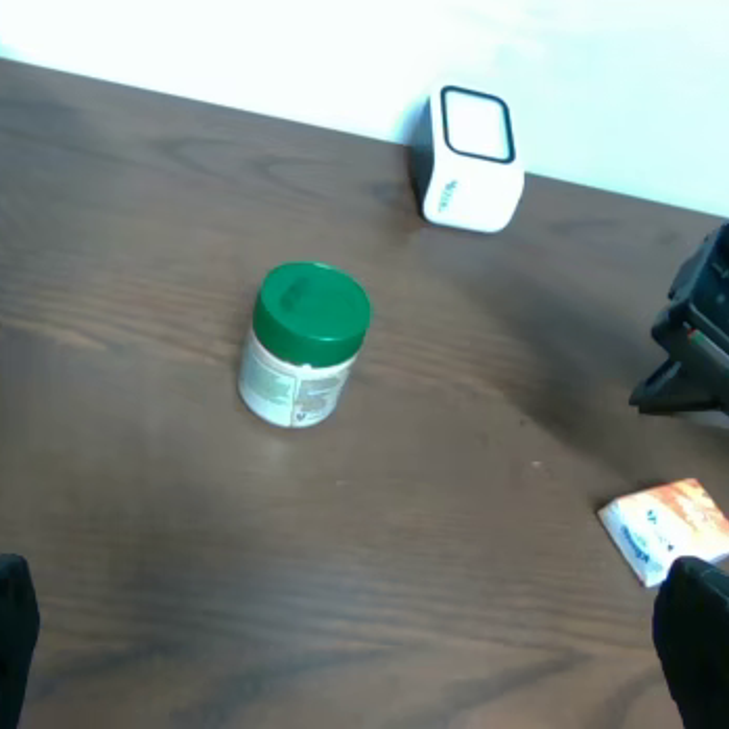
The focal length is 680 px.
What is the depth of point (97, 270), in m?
0.47
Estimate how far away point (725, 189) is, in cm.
78.5
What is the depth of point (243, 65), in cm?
64.7
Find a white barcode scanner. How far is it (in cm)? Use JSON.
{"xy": [468, 174], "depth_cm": 58.9}
